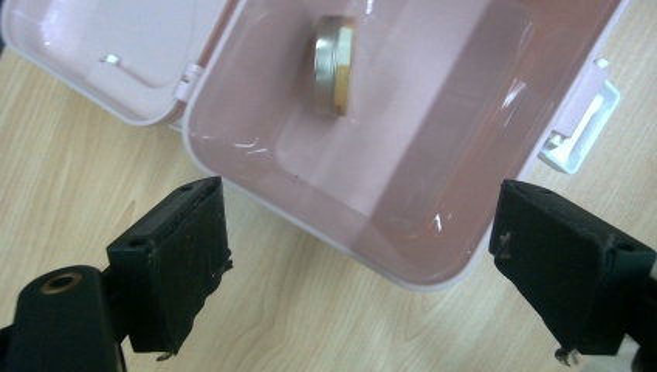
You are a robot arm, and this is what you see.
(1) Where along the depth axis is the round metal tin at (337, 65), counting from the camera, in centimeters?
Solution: About 22.8 cm
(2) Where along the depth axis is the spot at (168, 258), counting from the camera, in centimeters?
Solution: About 6.9 cm
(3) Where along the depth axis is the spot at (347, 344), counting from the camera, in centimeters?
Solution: About 28.9 cm
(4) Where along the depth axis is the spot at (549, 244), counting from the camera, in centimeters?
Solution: About 7.6 cm
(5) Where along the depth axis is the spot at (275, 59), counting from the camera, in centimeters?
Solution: About 21.9 cm
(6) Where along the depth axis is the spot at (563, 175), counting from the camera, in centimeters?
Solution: About 25.9 cm
